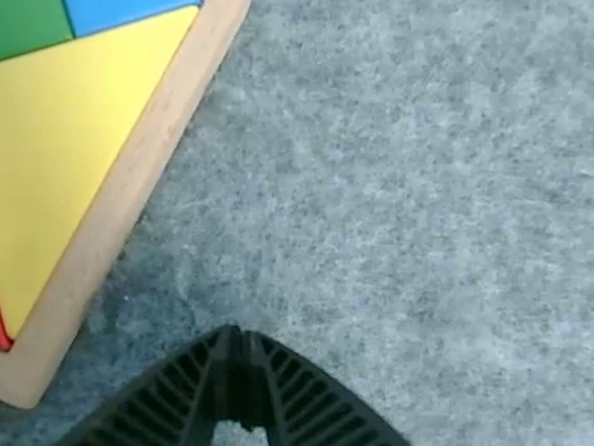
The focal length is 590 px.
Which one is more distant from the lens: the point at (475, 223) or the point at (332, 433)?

The point at (475, 223) is the more distant one.

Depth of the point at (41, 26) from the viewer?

About 149 mm from the camera.

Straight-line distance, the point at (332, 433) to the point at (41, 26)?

123 mm

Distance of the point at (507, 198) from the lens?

Somewhere near 156 mm.

